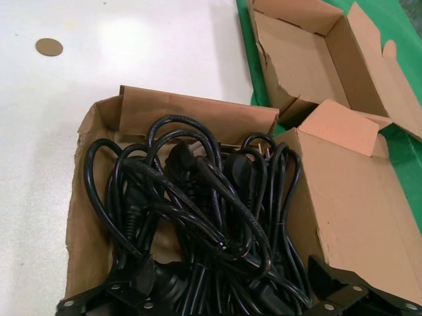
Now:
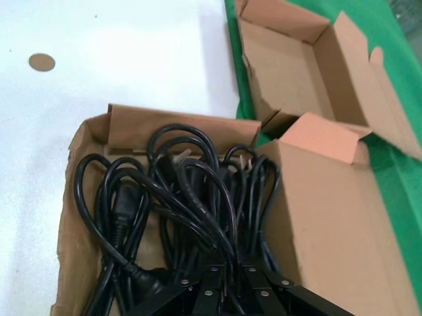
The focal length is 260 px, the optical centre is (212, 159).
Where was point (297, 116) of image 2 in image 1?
[317, 104]
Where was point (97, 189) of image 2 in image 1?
[108, 177]
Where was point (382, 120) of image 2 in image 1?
[400, 112]
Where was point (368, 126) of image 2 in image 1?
[387, 116]
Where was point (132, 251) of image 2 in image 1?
[145, 243]
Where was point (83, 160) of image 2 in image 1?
[93, 145]
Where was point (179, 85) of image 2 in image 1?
[190, 73]
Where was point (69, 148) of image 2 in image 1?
[78, 131]
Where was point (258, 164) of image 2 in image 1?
[278, 152]
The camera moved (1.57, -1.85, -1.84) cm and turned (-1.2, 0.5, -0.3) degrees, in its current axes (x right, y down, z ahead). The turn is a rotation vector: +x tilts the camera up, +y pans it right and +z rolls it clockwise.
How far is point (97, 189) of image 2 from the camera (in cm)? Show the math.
Same point in image 1: (108, 177)
Lens distortion: small
Corrected for the turn = (108, 177) rotated by (1.2, -0.5, 0.3) degrees = (105, 171)
Parallax in y = 171 − 189 = -18 px
Pixels from centre = 171 − 159 = 12 px
Depth = (focal length × move down − pixels from centre × move ahead) / parallax = (260 × (-1.85) − 12 × (-1.84)) / (-18) = (-481 − (-22.08)) / (-18) = -458.92 / (-18) = 25.5 cm
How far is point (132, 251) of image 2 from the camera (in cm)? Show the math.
Same point in image 1: (145, 243)
Lens distortion: small
Corrected for the turn = (145, 243) rotated by (1.2, -0.5, 0.3) degrees = (143, 237)
Parallax in y = 237 − 251 = -14 px
Pixels from centre = 237 − 159 = 78 px
Depth = (focal length × move down − pixels from centre × move ahead) / parallax = (260 × (-1.85) − 78 × (-1.84)) / (-14) = (-481 − (-143.52)) / (-14) = -337.48 / (-14) = 24.1 cm
